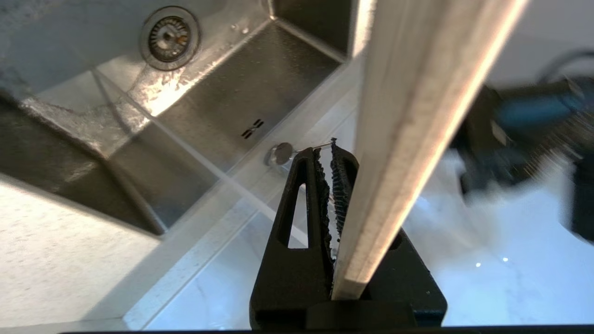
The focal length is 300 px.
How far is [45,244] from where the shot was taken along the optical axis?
31.3 centimetres

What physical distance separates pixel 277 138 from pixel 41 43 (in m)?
0.366

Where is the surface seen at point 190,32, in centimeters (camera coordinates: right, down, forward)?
(-19.4, -24.4, 53.8)

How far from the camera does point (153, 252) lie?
48.7cm

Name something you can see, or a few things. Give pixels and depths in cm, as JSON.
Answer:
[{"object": "round drain", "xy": [170, 37], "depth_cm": 51.4}, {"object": "sink", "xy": [222, 93], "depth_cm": 60.9}]

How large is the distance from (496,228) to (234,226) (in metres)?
0.512

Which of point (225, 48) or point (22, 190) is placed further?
point (225, 48)

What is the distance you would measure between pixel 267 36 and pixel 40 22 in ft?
1.307

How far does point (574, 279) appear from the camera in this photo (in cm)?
53.2

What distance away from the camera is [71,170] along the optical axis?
1.409 feet

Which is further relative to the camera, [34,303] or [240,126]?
[240,126]

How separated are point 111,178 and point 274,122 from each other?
30.7 centimetres

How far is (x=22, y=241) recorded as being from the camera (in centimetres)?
29.1

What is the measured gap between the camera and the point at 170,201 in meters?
0.534

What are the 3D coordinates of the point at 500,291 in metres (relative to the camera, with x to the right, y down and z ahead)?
(0.363, 0.222, 0.531)

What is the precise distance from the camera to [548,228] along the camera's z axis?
0.570 metres

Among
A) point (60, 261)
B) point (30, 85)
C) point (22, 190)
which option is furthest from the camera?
point (30, 85)

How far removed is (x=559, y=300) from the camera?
520 millimetres
